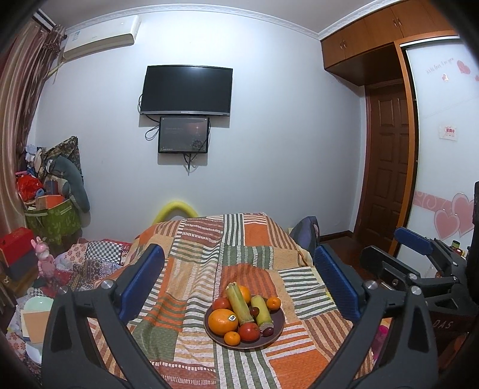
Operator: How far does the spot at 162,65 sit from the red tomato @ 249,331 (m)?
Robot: That's roughly 1.67 meters.
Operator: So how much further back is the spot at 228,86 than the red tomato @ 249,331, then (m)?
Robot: 1.00 meters farther.
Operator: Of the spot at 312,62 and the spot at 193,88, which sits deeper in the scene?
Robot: My answer is the spot at 312,62.
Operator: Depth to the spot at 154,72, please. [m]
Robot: About 1.11 meters from the camera.
